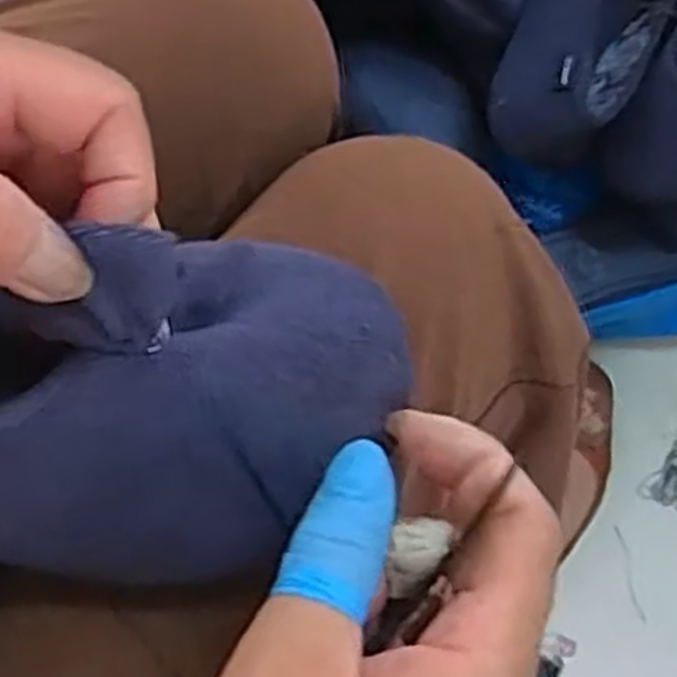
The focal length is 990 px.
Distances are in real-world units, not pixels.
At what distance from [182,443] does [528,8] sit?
0.507 metres

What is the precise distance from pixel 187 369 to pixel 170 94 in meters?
0.121

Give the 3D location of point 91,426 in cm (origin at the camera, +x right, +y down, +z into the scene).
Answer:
(-6.0, 2.1, 24.8)

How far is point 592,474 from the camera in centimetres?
72.4

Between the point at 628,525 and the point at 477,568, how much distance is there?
57.3cm

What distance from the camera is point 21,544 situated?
0.868ft

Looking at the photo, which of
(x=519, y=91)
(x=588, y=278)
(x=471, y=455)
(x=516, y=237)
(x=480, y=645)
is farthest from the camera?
(x=588, y=278)

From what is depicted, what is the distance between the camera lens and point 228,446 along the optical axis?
25.0 centimetres

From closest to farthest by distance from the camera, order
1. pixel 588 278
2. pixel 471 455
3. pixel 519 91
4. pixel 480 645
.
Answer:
pixel 480 645, pixel 471 455, pixel 519 91, pixel 588 278

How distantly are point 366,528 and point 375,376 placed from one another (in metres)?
0.048

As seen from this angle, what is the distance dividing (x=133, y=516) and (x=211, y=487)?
0.071ft

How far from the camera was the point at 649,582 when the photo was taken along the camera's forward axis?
0.750 metres

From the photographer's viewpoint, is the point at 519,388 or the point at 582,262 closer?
the point at 519,388

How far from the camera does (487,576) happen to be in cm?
22.3

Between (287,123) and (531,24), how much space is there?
0.369m

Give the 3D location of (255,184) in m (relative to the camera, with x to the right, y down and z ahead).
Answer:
(-0.029, -0.054, 0.346)

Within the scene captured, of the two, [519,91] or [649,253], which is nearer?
[519,91]

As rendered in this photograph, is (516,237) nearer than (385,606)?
No

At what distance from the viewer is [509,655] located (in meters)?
0.212

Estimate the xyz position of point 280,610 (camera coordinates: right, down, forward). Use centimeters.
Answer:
(-1.2, 5.7, 21.5)

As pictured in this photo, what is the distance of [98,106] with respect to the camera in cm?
23.7

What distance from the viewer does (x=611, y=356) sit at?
0.779m

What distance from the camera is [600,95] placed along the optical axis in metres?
0.684
